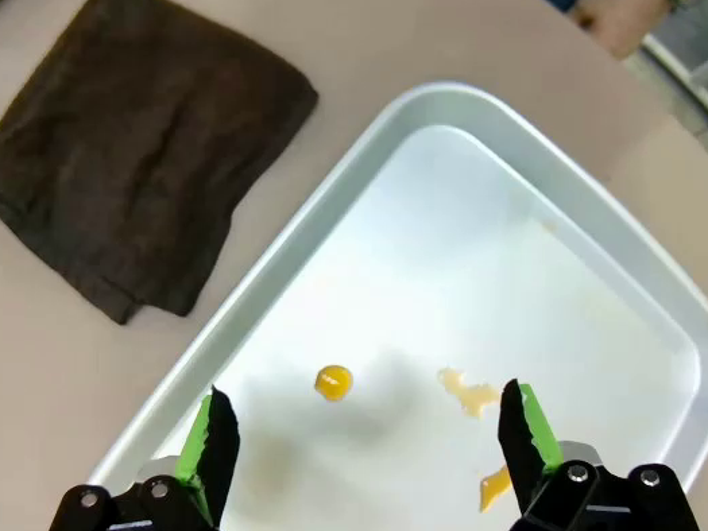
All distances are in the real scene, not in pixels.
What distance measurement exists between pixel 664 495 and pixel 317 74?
0.874ft

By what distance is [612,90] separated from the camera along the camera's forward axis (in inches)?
12.21

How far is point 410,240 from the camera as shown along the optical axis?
0.26m

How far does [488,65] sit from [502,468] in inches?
9.74

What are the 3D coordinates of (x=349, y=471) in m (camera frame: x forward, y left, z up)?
(0.241, 0.002, -0.107)

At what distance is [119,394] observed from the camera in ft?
0.76

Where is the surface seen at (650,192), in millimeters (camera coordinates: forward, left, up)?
(301, -209, 50)

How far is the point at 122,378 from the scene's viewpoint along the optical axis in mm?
233

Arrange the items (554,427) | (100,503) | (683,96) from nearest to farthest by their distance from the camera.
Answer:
(100,503) < (554,427) < (683,96)

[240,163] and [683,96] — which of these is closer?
[240,163]

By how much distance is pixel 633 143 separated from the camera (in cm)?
30.5

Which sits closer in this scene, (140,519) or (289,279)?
(140,519)

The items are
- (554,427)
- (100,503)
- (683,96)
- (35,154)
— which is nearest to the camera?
(100,503)

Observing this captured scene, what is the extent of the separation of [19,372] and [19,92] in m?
0.17

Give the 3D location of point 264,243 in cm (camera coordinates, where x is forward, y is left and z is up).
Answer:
(25.5, 4.7, 1.2)

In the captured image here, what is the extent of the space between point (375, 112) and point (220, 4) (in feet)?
0.40

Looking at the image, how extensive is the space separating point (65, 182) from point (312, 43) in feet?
0.54

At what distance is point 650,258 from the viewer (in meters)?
0.27

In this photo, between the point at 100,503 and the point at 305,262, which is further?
the point at 305,262

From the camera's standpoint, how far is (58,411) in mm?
225

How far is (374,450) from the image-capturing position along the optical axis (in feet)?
0.80

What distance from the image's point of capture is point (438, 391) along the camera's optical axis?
0.25m

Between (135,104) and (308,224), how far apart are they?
0.398 feet
